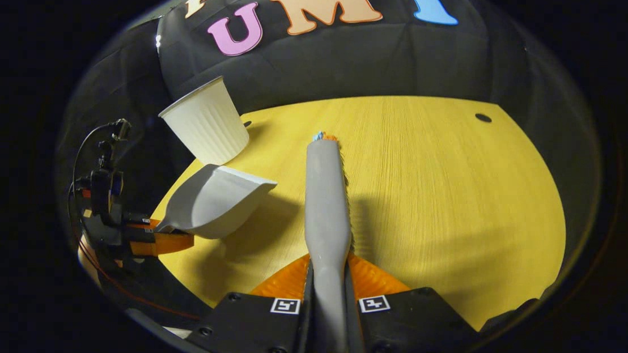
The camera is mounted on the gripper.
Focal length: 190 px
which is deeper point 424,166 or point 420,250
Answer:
point 424,166
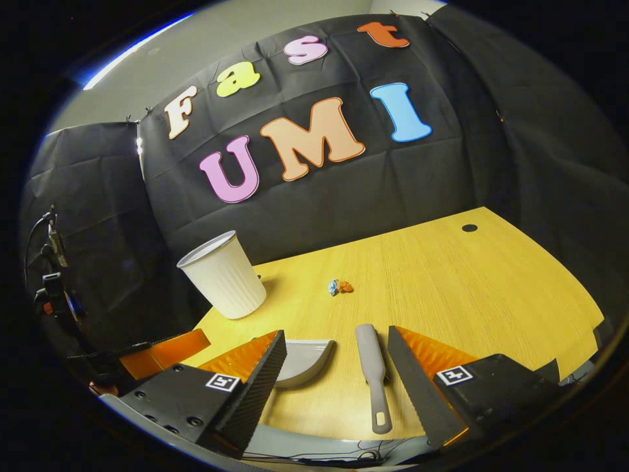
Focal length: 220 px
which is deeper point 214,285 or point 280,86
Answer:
point 280,86
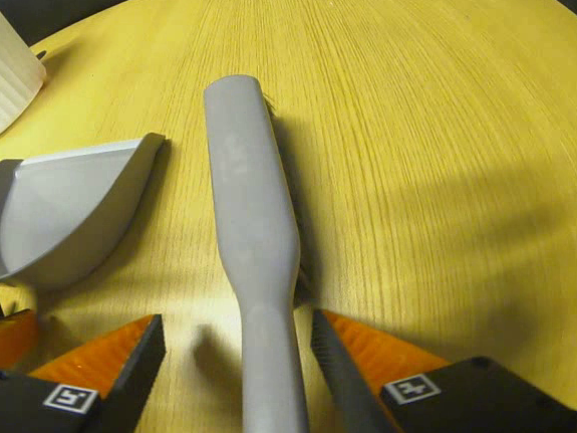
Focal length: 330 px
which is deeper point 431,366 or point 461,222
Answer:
point 461,222
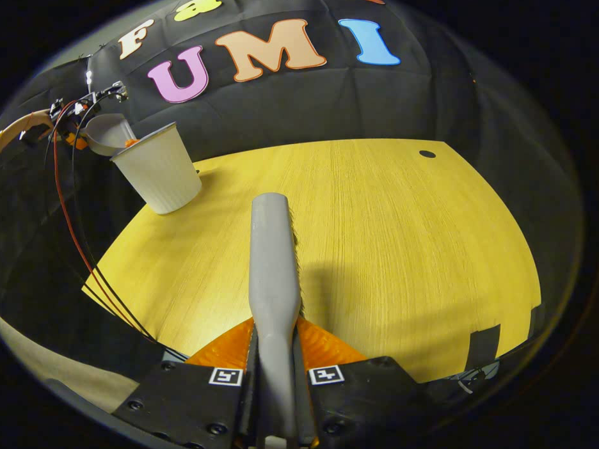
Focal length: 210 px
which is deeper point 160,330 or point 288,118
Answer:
point 288,118
